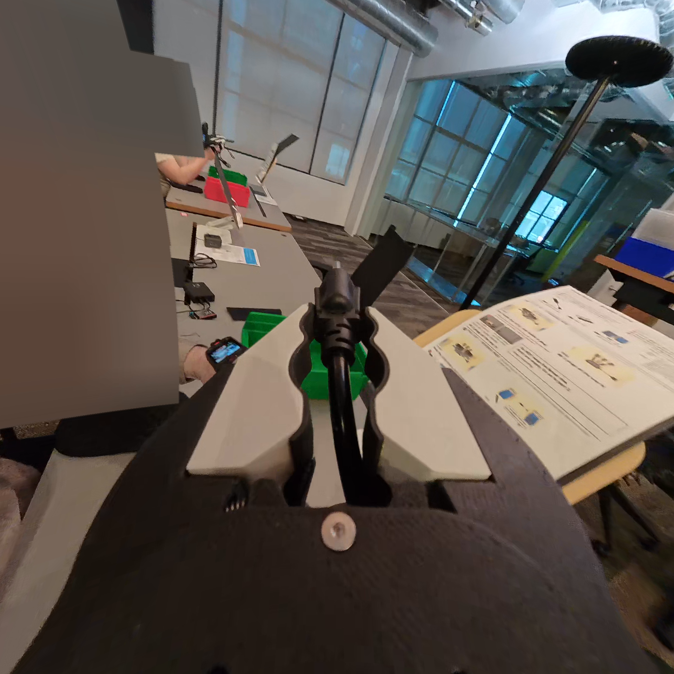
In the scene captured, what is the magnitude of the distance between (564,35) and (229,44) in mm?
3817

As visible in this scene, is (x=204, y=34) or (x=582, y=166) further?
(x=582, y=166)

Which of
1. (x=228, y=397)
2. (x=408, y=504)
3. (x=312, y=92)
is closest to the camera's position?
(x=408, y=504)

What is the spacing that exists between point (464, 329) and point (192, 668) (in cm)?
58.2

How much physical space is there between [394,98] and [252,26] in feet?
7.026

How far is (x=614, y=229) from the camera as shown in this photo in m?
3.466

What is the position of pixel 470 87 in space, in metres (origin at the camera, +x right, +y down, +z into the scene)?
(2.202, -4.112, 4.662)

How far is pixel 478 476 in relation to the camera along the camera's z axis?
63 mm

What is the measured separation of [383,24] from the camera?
3.594m

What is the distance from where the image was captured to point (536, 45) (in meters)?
2.628

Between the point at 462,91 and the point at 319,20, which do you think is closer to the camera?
the point at 319,20

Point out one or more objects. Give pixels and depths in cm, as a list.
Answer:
- black plug [337, 302]: 13.0 cm

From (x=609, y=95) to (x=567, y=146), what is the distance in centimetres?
266.8

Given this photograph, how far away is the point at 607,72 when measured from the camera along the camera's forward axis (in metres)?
1.301

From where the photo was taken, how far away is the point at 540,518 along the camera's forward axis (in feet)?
0.182

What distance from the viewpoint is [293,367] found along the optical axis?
95mm

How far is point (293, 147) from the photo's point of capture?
464.6 cm

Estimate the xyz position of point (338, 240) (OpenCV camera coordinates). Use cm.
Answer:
(2.7, -167.6, 492.0)
